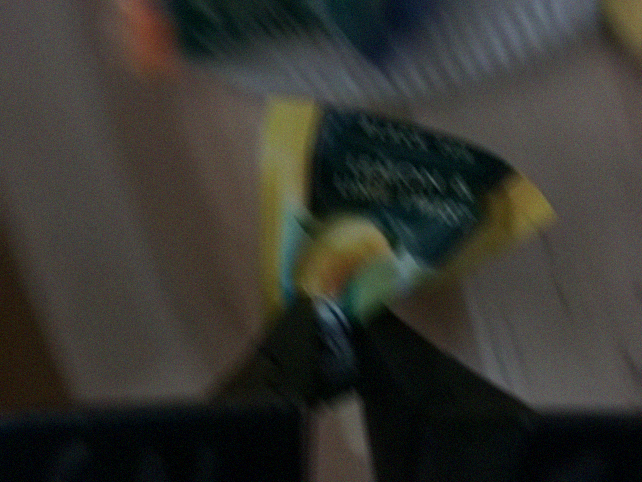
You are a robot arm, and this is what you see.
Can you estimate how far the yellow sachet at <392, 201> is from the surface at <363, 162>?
11 mm

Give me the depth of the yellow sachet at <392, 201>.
95 mm

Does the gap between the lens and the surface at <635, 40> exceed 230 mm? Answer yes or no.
no

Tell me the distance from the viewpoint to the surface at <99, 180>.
130 mm

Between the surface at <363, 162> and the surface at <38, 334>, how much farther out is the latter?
42 mm

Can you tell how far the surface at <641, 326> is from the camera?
115 mm

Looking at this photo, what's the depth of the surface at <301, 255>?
101 mm

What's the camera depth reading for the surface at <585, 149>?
112 mm

